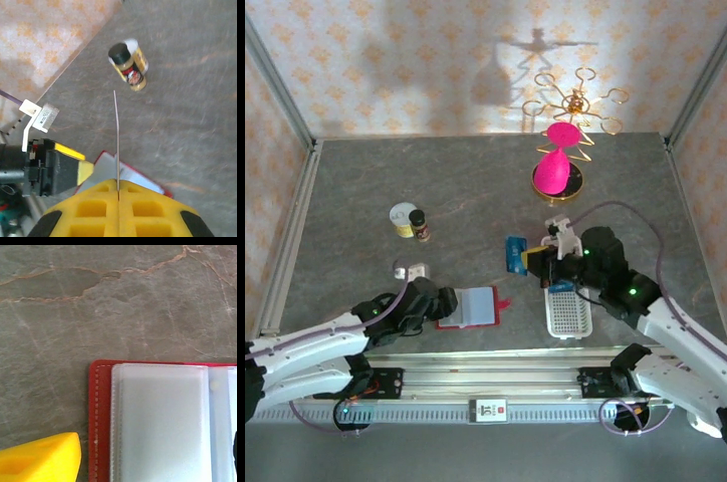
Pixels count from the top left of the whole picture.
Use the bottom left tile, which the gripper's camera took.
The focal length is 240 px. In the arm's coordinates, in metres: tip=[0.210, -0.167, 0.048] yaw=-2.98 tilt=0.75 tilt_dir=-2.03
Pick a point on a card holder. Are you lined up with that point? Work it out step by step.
Card holder: pixel (191, 409)
Going straight down, the gripper lands at: (130, 432)
Gap right in the picture ≈ 0.036 m
Gap up in the picture ≈ 0.010 m
Picture right, in the arm's axes = (cos(yaw), sin(yaw)) = (cos(-2.98), sin(-2.98)) = (-0.987, -0.161)
Picture up, in the arm's axes = (-sin(yaw), cos(yaw)) = (0.161, -0.987)
Move = gap right × picture right + gap up × picture up = 0.036 × (-0.987, -0.161) + 0.010 × (0.161, -0.987) = (-0.034, -0.016) m
New position = tip + move = (0.210, -0.167) + (-0.034, -0.016) = (0.176, -0.183) m
Length of the move = √((-0.034)² + (-0.016)²) = 0.038 m
Lined up (within 0.02 m)? 0.038 ≥ 0.02, so no
